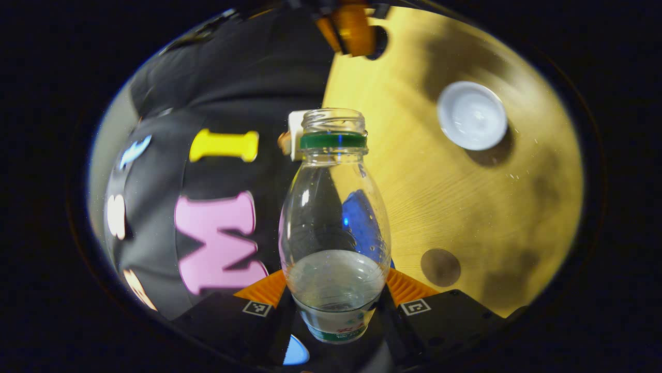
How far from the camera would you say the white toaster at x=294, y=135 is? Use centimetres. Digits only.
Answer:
51.9
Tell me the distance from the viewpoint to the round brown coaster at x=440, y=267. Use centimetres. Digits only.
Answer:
20.1
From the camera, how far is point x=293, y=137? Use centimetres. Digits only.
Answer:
53.1
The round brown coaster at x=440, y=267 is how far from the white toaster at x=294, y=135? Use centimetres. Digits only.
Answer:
56.2
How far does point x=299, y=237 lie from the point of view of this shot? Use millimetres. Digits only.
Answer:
77
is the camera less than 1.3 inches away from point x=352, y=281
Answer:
no
